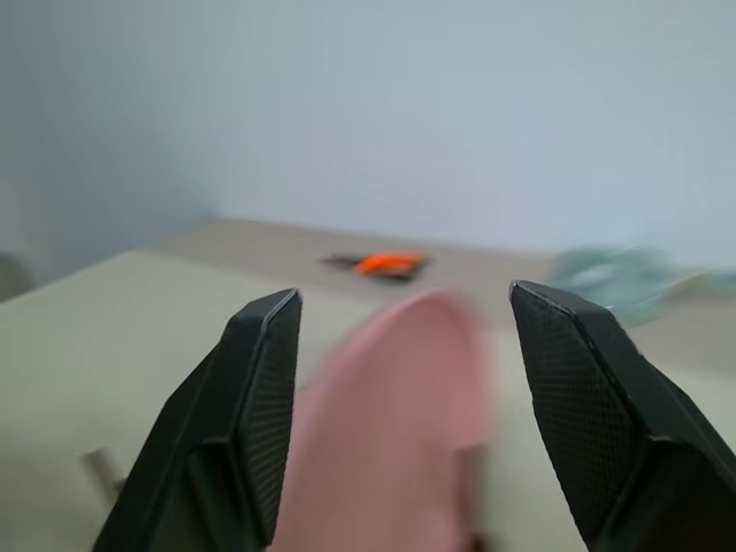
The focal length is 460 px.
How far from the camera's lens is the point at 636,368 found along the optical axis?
6.5 centimetres

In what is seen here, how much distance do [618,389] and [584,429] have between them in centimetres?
1.1

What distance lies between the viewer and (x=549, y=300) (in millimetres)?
83

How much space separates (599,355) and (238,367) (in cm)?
5.3

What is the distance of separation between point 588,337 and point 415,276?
55.8 cm

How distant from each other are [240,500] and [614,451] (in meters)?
0.053

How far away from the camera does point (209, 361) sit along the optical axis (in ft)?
0.232

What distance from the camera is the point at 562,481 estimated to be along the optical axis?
3.11 inches

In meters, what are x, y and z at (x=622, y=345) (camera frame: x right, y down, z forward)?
(0.039, 0.011, 0.068)

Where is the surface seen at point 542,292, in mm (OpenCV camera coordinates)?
(35, 3, 89)

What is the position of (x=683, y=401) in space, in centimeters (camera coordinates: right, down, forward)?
(4.4, 1.7, 6.2)

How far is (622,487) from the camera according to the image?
6.1 centimetres

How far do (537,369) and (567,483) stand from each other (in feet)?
0.068

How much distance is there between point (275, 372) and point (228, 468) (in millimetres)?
18

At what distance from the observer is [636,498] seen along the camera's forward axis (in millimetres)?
60

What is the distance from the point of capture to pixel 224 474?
0.197 feet

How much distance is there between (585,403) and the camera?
69 millimetres

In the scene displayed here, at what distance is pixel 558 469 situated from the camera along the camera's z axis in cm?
8.1
